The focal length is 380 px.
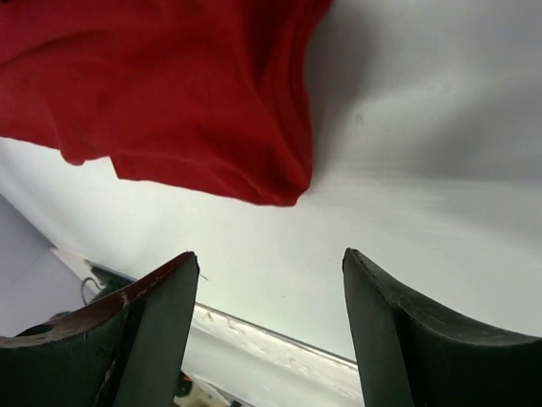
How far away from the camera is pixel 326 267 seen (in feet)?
0.820

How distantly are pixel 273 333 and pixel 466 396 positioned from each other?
37.2cm

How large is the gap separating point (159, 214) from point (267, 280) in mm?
117

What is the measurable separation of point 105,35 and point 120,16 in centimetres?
2.4

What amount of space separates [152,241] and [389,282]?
34.7 cm

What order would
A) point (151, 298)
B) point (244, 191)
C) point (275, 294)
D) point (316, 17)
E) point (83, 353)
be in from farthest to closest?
point (275, 294) → point (244, 191) → point (316, 17) → point (151, 298) → point (83, 353)

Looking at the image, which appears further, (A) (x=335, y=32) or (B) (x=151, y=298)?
(A) (x=335, y=32)

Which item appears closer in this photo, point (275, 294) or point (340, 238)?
point (340, 238)

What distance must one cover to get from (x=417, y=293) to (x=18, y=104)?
1.112 feet

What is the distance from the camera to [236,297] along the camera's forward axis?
0.391m

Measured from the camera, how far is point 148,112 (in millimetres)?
212

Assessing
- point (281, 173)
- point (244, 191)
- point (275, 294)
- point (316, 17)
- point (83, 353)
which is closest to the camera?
point (83, 353)

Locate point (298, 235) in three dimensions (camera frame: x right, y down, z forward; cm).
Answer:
(1.7, 2.1, 24.2)

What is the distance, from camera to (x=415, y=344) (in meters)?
0.068

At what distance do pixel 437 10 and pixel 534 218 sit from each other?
8.6cm

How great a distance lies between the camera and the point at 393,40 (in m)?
0.125

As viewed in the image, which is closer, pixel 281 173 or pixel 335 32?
pixel 335 32

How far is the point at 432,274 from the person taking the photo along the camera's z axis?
0.195 metres

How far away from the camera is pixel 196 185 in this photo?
0.865 feet

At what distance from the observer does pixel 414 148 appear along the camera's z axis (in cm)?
14.9

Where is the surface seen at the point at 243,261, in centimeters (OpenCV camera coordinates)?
(-2.3, 4.8, 31.6)

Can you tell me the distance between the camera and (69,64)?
8.70 inches

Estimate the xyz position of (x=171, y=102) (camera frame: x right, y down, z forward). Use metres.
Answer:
(-0.051, -0.052, 0.197)
